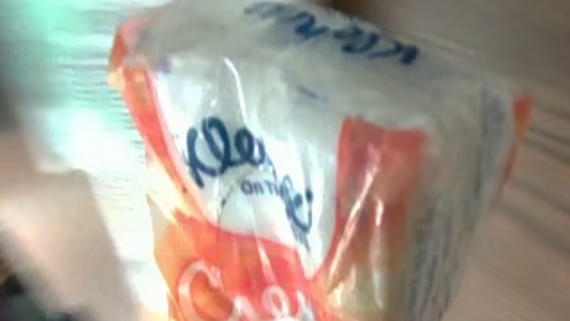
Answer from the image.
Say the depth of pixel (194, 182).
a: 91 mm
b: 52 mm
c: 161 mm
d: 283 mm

a

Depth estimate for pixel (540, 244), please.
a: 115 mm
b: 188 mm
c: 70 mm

a

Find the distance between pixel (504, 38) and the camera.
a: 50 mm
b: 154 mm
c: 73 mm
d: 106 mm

d

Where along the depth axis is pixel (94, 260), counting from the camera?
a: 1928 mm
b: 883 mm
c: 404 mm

c

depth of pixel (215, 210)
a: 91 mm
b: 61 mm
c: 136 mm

a

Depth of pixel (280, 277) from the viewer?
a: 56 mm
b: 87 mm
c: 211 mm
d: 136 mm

b

